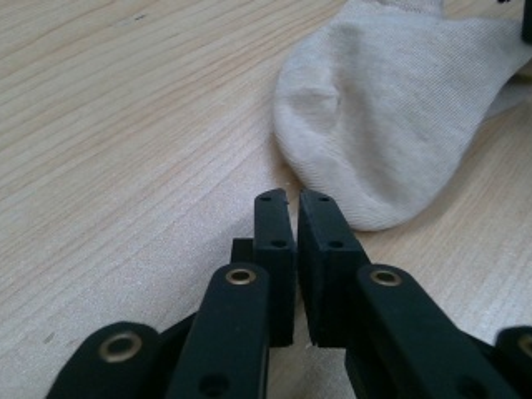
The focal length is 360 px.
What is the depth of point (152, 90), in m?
0.150
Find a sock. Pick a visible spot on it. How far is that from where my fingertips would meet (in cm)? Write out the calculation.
Where the fingertips would meet: pixel (286, 223), depth ≈ 11.4 cm
Sock: pixel (394, 107), depth ≈ 12.0 cm
Forward = object depth − fingertip depth = 12.0 − 11.4 = 0.6 cm
Right of the fingertips ≈ 3.7 cm
Down from the fingertips ≈ -3.8 cm
Total distance = √(forward² + right² + down²) = √(0.6² + 3.7² + (-3.8)²) = 5.3 cm
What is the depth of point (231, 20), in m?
0.176
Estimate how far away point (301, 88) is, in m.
0.120
